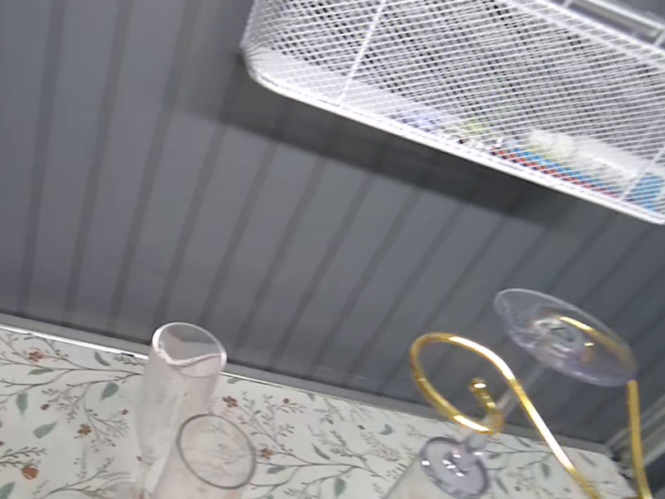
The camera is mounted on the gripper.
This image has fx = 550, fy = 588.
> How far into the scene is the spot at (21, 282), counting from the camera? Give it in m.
The spot at (21, 282) sits 0.598 metres from the camera.
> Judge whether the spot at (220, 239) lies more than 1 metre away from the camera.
No
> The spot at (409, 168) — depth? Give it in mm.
The z-distance from the camera to the spot at (409, 168) is 646 millimetres.
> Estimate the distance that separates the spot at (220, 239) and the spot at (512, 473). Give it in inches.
A straight line from the spot at (220, 239) to the spot at (512, 473) would be 19.5 inches long.
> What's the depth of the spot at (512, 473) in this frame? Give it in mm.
Measured from the camera, the spot at (512, 473) is 796 millimetres away.
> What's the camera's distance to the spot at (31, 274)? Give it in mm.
In camera coordinates, the spot at (31, 274) has a depth of 596 millimetres.
